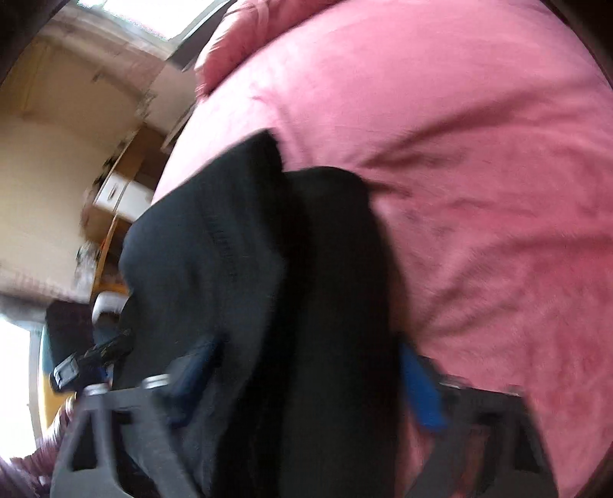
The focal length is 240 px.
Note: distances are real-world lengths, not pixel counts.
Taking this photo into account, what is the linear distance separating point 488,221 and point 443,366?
0.230 feet

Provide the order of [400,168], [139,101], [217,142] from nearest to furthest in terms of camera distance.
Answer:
[400,168] < [217,142] < [139,101]

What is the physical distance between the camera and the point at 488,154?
0.088m

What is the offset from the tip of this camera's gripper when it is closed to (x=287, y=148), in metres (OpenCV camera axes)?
(-0.016, -0.138, 0.055)

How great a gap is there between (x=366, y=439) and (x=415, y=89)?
0.707ft

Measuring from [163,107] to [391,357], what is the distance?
2075 millimetres

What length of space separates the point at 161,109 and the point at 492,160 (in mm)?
2076

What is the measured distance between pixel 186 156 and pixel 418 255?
0.531 metres

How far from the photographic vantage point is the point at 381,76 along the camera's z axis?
5.83 inches

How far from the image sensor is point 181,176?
398 millimetres

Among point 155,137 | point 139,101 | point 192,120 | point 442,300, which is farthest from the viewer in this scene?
point 155,137

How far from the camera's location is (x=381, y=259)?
0.113m

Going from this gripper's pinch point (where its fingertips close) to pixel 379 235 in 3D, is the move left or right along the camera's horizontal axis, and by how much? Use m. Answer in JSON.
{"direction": "right", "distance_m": 0.039}

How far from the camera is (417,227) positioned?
4.31 inches

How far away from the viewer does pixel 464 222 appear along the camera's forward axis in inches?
3.68

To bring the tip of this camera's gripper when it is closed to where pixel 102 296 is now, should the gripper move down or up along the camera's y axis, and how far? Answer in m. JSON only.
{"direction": "down", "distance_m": 0.092}

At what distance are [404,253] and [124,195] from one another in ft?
5.682

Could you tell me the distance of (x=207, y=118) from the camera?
0.496 m

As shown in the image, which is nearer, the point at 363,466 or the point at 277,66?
the point at 363,466

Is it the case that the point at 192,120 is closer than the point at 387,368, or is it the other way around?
the point at 387,368

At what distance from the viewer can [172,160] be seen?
0.591m

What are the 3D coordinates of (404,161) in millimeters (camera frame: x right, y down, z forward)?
(58, -62, 120)

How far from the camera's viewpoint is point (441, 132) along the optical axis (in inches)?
4.18

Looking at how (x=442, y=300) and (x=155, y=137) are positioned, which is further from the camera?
(x=155, y=137)

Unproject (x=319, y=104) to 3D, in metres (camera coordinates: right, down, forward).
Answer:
(0.014, -0.152, 0.182)

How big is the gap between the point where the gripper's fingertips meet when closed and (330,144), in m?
0.130

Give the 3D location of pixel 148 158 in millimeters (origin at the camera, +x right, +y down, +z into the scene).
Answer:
(-1436, -1002, 1660)
